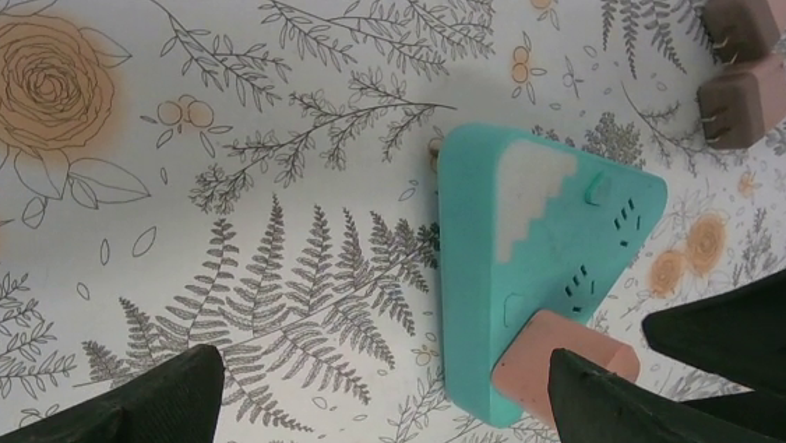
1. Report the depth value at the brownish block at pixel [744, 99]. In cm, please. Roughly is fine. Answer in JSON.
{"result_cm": 30}
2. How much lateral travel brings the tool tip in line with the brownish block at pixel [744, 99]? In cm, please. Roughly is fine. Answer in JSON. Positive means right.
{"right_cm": 20}
